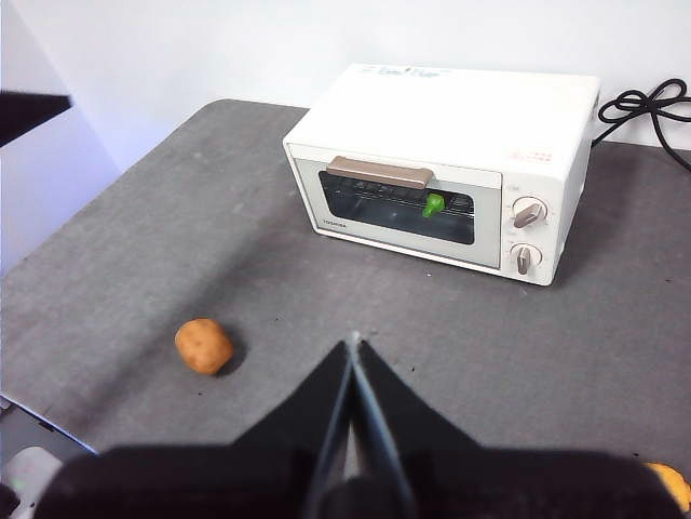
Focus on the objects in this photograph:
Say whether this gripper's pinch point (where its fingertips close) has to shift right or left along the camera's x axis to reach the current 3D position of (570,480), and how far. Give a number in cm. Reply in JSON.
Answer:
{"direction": "right", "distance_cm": 2.4}

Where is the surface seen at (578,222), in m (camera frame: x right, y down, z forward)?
(0.333, -0.053, 0.726)

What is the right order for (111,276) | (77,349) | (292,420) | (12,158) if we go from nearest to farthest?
(292,420) < (77,349) < (111,276) < (12,158)

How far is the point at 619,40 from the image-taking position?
0.72 meters

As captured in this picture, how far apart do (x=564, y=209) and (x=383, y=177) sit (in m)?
0.21

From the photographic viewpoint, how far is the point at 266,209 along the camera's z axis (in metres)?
0.88

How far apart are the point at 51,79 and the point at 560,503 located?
1.79m

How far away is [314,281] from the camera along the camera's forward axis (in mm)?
736

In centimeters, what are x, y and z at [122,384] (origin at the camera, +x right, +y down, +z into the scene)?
(-31.8, 17.4, 67.2)

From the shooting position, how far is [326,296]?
2.336ft

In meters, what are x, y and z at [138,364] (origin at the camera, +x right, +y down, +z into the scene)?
(-0.304, 0.151, 0.690)

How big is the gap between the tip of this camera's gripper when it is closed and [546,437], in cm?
47.4

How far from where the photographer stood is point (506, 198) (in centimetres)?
54.9

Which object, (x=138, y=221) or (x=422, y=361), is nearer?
(x=422, y=361)

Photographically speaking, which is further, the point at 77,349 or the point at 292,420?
the point at 77,349

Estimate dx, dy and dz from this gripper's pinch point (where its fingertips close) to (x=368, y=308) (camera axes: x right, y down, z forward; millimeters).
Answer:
(21, 46, 551)

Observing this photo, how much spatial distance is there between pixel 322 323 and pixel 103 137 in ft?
4.35

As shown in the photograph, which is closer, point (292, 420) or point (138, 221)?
point (292, 420)

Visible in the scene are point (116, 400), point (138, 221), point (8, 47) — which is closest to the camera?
point (116, 400)

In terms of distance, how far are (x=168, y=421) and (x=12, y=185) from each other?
122.6 cm

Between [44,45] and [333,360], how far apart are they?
1688 millimetres

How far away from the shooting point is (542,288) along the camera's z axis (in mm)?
656

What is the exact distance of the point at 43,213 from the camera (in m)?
1.56

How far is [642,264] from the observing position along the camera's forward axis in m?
0.65

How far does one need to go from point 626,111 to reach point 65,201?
1.61 meters

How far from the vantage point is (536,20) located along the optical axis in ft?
2.49

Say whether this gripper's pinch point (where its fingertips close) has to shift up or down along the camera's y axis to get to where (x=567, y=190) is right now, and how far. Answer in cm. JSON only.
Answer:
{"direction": "up", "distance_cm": 9.9}
